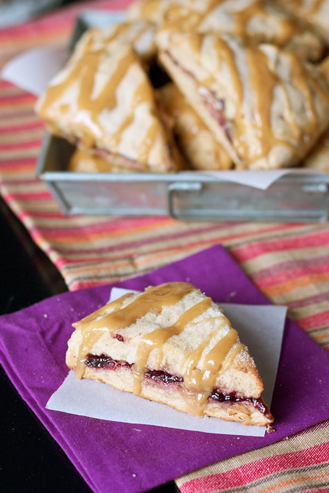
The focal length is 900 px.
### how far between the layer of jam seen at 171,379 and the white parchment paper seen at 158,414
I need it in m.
About 0.021 meters.

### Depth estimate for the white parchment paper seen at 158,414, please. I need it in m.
About 0.497 meters.

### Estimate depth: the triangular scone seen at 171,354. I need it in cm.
About 49.0 centimeters.

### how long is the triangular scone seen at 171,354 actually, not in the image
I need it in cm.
About 10.8 centimeters.

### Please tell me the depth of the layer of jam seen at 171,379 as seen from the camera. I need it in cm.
About 49.4 centimeters.

